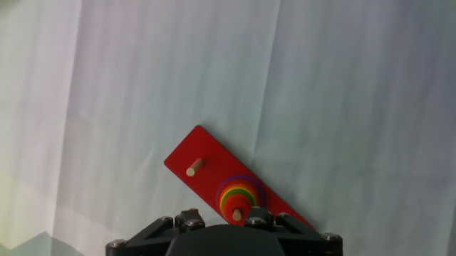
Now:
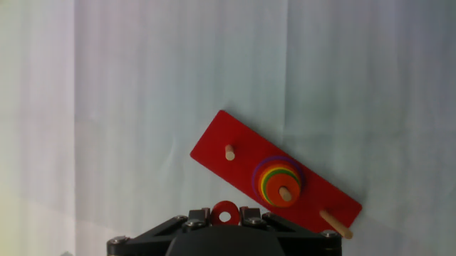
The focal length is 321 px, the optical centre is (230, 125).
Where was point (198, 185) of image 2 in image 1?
[169, 190]
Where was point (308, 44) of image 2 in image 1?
[287, 74]
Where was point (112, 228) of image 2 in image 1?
[89, 218]
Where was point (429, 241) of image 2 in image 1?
out of view
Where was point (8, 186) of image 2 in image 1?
[2, 167]
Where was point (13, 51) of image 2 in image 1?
[19, 47]
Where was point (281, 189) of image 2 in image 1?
[236, 209]
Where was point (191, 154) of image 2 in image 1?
[165, 162]
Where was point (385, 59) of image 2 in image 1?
[360, 98]
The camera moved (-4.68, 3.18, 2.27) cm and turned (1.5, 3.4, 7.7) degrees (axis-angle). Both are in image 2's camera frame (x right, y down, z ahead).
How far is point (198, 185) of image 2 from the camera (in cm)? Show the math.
Match in image 1: (169, 190)
Lens distortion: small
Corrected for the turn = (169, 190) rotated by (-1.5, -3.4, -7.7) degrees = (159, 209)
Shift in x = 159 − 198 = -39 px
Pixels from centre = 159 − 230 = -71 px
Depth = (focal length × move right − pixels from centre × move ahead) ÷ shift = (321 × (-4.68) − (-71) × 2.27) ÷ (-39) = (-1502.28 − (-161.17)) ÷ (-39) = -1341.11 ÷ (-39) = 34.4 cm
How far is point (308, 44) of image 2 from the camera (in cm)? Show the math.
Match in image 1: (287, 74)
Lens distortion: small
Corrected for the turn = (287, 74) rotated by (-1.5, -3.4, -7.7) degrees = (261, 77)
Shift in x = 261 − 308 = -47 px
Pixels from centre = 261 − 230 = 31 px
Depth = (focal length × move right − pixels from centre × move ahead) ÷ shift = (321 × (-4.68) − 31 × 2.27) ÷ (-47) = (-1502.28 − 70.37) ÷ (-47) = -1572.65 ÷ (-47) = 33.5 cm
